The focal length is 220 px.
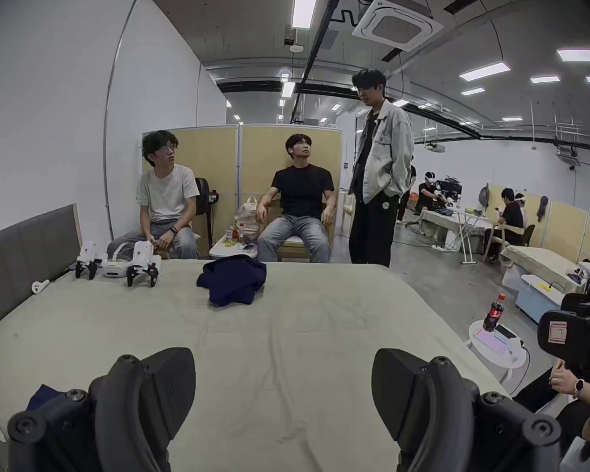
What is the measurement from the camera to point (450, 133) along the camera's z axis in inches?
263.99

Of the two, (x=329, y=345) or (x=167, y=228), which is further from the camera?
(x=167, y=228)

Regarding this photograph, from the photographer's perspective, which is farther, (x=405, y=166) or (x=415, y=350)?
(x=405, y=166)

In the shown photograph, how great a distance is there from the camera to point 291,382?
1.455 ft

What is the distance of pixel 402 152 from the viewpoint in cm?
114.4

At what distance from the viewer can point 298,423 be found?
336 millimetres

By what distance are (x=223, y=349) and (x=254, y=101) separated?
284.26 inches

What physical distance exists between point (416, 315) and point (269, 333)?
570 mm

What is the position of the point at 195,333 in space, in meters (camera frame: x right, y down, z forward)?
(-0.307, 0.299, 0.580)

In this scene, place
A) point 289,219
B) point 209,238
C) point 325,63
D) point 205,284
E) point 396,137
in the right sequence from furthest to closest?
1. point 325,63
2. point 209,238
3. point 289,219
4. point 396,137
5. point 205,284

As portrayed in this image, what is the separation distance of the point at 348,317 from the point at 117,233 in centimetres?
190.5

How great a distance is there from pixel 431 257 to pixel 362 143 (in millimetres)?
2295

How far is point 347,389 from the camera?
1.392 feet

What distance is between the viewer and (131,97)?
55.00 inches

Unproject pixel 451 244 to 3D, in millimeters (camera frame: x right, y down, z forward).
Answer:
(2680, 90, 3106)

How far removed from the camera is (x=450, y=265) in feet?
8.266

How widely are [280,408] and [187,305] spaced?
20.52 inches

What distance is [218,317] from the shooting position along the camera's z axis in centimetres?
66.8

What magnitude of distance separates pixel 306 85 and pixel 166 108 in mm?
4914

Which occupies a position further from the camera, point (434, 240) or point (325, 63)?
point (325, 63)

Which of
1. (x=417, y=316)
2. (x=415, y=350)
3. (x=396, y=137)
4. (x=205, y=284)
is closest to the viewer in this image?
(x=415, y=350)

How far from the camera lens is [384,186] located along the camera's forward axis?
1262mm

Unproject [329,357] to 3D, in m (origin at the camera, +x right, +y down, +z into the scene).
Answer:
(0.100, 0.334, 0.532)
